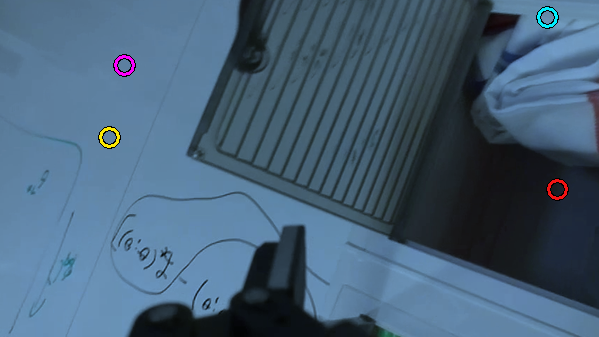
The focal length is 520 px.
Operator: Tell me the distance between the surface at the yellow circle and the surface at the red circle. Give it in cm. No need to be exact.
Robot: Around 56 centimetres
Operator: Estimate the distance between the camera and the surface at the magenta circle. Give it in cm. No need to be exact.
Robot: Around 70 centimetres
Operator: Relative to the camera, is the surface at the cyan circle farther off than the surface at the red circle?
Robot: No
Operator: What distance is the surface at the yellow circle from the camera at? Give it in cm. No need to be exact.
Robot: Around 67 centimetres
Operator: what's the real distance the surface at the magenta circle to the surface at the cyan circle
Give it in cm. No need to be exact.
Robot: Around 51 centimetres
